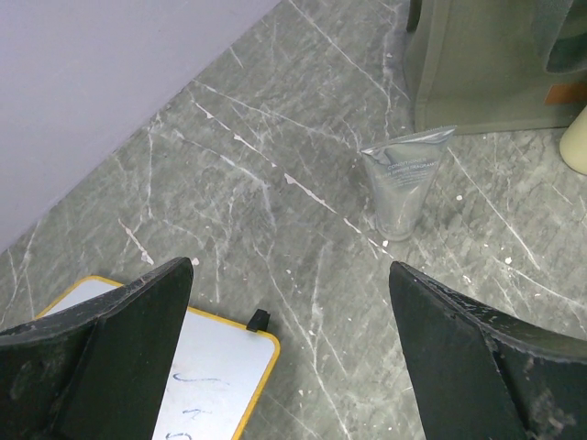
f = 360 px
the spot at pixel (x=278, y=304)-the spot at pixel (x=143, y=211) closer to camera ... the spot at pixel (x=278, y=304)
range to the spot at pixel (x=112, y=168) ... 0.599 m
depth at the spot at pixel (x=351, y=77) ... 0.568 m
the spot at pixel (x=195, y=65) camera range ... 0.633 m
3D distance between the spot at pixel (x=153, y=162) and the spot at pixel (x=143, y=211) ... 0.087 m
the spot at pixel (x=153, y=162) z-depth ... 0.585 m
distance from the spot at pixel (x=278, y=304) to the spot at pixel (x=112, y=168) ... 0.374 m
